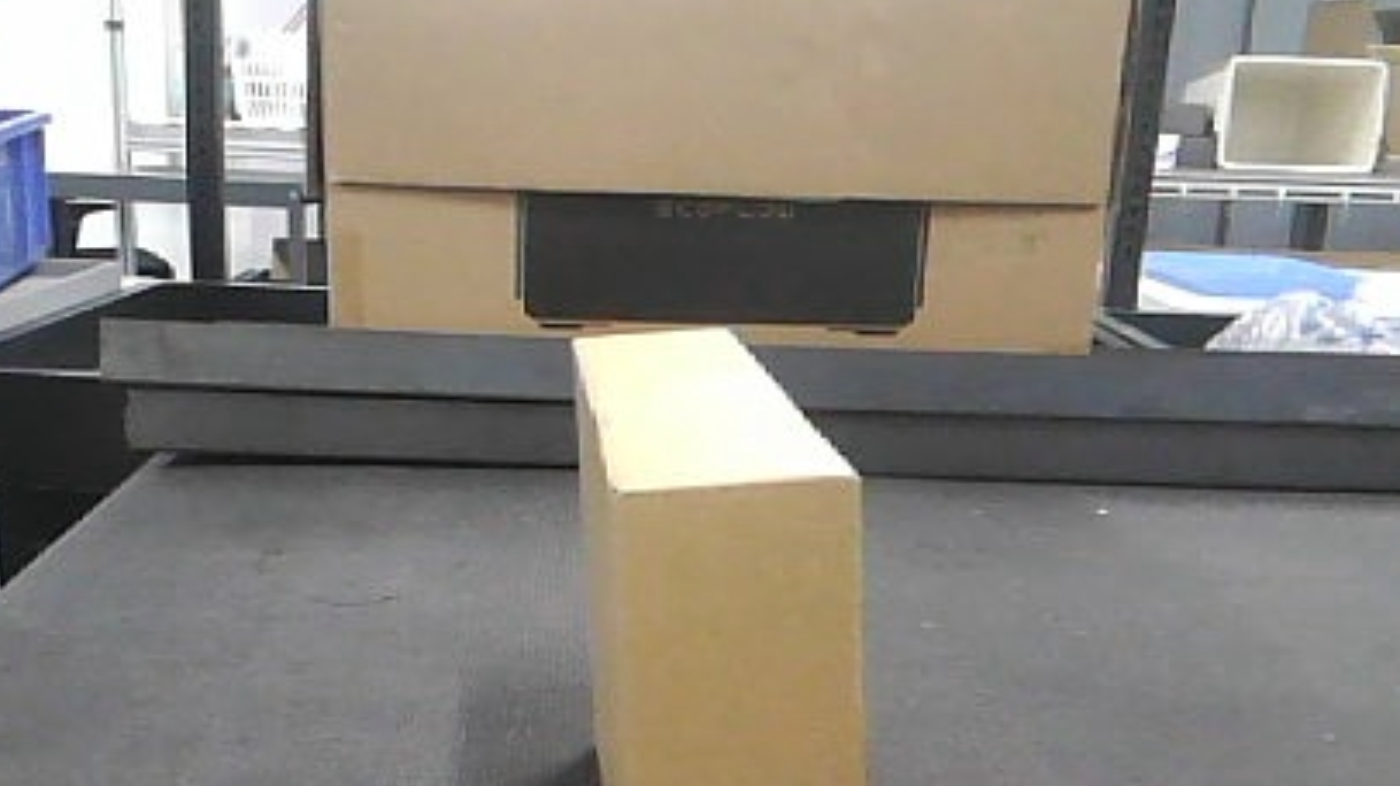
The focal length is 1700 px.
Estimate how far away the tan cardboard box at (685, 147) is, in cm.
100.0
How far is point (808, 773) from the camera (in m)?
0.389
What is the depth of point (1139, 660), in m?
0.735
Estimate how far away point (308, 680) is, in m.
0.679
